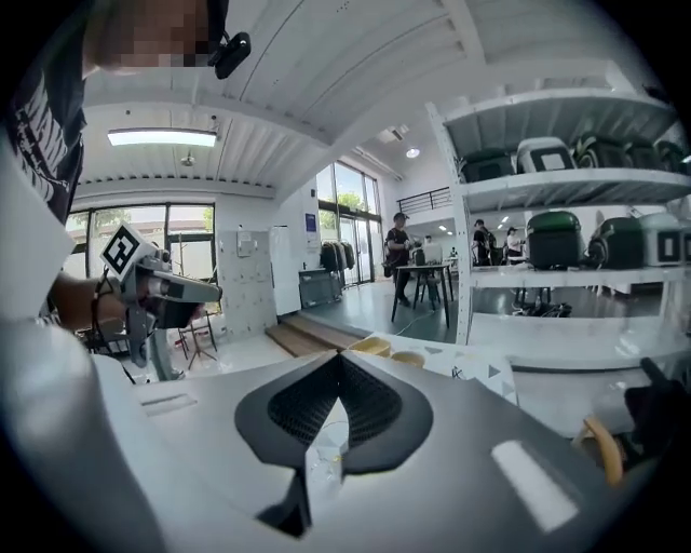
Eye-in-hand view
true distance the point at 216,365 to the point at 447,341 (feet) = 8.9
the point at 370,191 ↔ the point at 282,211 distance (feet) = 13.0
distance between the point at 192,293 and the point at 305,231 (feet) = 12.5
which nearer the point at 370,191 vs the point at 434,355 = point at 434,355
